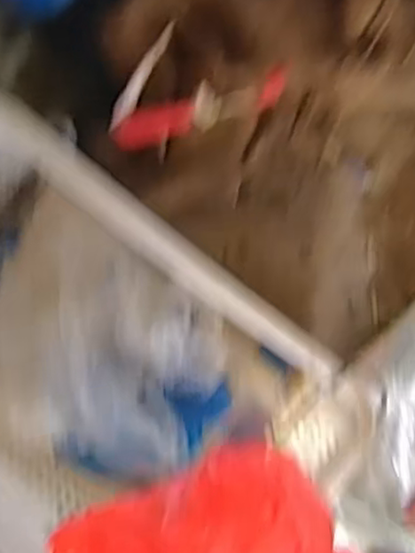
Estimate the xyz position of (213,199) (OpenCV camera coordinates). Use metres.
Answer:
(0.011, -0.136, 1.201)

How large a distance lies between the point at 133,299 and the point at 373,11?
663mm

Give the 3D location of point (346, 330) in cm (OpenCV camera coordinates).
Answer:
(26.0, 10.0, 126.5)

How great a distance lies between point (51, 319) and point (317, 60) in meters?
0.639

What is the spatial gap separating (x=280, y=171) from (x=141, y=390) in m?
0.456

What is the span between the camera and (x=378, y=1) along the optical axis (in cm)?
118.3

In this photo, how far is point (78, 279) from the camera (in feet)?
3.589

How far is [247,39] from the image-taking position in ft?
3.841

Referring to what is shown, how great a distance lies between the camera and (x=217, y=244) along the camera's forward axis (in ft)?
4.019

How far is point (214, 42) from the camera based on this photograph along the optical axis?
1.167 m

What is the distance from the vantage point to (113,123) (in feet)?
3.784

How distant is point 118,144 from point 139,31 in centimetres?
19.6

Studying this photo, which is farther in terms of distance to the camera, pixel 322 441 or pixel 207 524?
pixel 322 441

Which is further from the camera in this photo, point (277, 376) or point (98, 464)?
point (277, 376)

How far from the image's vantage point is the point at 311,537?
0.575m

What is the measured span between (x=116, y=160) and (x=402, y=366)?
0.644 metres

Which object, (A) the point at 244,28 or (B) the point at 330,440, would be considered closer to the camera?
(B) the point at 330,440

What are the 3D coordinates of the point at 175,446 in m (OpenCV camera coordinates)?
(-0.051, 0.270, 1.090)

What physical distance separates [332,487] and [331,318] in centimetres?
38.4

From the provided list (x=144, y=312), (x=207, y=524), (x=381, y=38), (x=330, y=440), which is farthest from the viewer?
(x=381, y=38)

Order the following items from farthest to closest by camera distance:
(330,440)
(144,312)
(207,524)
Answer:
(144,312) → (330,440) → (207,524)

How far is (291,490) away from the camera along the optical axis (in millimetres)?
585

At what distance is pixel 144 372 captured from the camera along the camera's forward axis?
1106 mm
